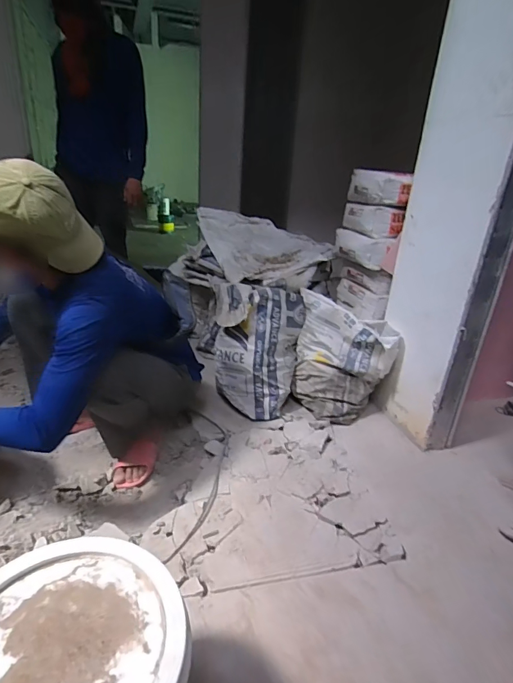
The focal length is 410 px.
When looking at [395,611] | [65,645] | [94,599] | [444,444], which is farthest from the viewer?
[444,444]

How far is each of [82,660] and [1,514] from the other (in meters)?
0.773

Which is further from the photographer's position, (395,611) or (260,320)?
(260,320)

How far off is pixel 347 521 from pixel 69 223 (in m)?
1.018

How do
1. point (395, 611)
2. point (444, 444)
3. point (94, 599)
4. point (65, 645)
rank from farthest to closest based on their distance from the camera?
point (444, 444) > point (395, 611) > point (94, 599) > point (65, 645)

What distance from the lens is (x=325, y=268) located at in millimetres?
1705

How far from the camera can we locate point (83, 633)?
525 millimetres

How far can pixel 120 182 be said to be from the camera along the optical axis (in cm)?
207.0

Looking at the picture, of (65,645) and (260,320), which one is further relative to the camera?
(260,320)

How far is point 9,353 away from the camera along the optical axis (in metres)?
1.922

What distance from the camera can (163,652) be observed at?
1.647 ft

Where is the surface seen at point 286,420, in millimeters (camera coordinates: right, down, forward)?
(112, 293, 1518)

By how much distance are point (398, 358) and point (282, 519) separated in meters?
0.735

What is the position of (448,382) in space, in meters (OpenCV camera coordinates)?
(0.625, 0.134, 1.331)

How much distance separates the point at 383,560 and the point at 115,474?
78.8 centimetres

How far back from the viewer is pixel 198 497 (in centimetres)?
116.6

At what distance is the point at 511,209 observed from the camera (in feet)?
3.503

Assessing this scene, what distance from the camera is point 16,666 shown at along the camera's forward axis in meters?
0.490

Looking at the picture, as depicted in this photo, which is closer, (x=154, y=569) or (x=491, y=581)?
(x=154, y=569)

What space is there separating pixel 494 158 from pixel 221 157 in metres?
1.952

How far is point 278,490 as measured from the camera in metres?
1.210

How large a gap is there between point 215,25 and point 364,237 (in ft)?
5.378

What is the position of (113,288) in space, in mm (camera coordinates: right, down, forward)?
(-342, -127, 980)
